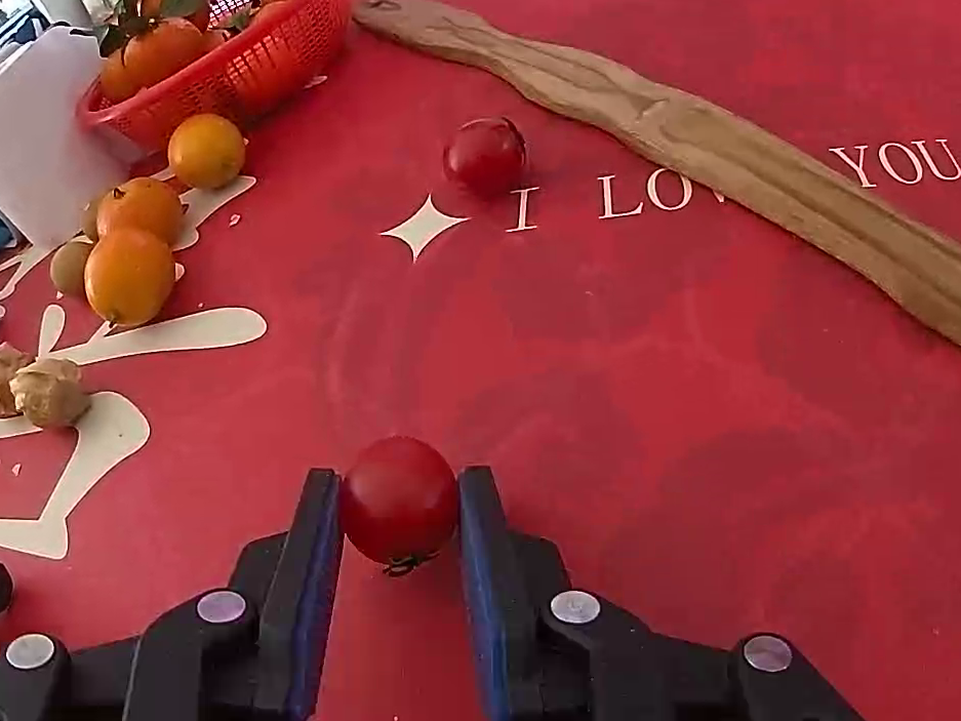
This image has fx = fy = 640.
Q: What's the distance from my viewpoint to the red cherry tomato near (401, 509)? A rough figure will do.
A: ~11cm
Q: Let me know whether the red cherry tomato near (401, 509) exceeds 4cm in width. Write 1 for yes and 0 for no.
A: 0
